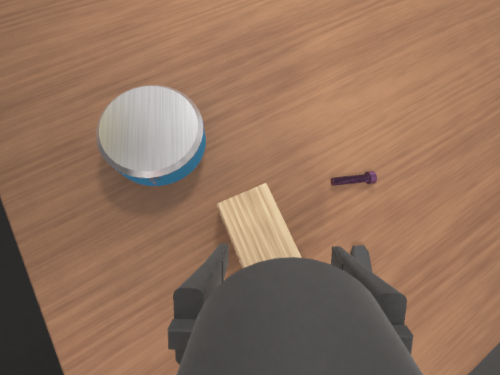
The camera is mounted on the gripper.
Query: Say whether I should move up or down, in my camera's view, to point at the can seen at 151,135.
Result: Up from the camera's view.
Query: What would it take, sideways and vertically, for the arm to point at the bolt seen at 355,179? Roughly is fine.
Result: Shift it 76 millimetres right and 27 millimetres up.
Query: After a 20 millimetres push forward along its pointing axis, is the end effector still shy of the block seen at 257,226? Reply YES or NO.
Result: YES.
